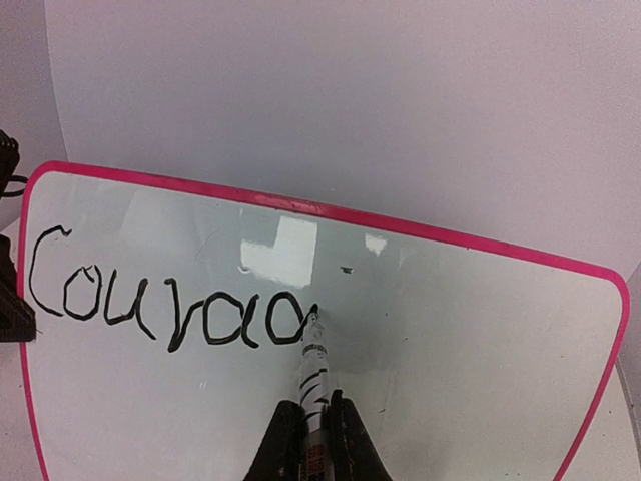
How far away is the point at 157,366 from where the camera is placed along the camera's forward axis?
0.147 metres

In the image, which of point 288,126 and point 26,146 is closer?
point 288,126

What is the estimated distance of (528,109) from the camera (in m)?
0.354

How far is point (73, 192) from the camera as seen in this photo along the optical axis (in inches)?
5.77

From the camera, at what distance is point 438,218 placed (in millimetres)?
484

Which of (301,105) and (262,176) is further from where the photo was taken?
(262,176)

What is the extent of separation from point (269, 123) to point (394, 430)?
0.439 meters

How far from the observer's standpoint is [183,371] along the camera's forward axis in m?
0.146

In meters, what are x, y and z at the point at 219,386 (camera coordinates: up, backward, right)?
(-0.066, -0.144, -0.042)

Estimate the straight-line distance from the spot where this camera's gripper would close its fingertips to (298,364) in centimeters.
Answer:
4.8

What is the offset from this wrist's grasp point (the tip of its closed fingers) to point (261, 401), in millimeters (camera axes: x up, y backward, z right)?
(-21, -49, -25)

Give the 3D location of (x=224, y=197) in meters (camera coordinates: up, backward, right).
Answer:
(0.018, -0.140, -0.037)

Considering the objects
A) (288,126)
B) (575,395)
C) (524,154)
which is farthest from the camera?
(288,126)

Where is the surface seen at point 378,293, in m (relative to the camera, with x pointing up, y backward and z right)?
(-0.021, -0.137, 0.026)

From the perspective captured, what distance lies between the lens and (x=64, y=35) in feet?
1.552

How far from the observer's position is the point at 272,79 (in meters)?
0.438

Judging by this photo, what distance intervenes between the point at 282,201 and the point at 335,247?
2.8cm

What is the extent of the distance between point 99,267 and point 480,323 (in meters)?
0.178

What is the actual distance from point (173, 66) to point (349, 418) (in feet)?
1.805

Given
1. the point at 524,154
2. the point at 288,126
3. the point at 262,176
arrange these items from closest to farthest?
1. the point at 524,154
2. the point at 288,126
3. the point at 262,176

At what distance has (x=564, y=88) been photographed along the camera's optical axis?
32.0 centimetres

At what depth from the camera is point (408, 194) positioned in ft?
1.572

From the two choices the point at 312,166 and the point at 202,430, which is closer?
the point at 202,430

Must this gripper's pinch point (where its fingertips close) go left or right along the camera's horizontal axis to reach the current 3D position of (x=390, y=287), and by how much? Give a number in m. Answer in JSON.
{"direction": "right", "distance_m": 0.029}

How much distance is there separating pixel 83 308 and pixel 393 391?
0.515ft

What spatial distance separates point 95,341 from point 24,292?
62mm

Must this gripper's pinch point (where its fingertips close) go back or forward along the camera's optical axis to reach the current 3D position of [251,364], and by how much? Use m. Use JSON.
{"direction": "forward", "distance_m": 0.049}
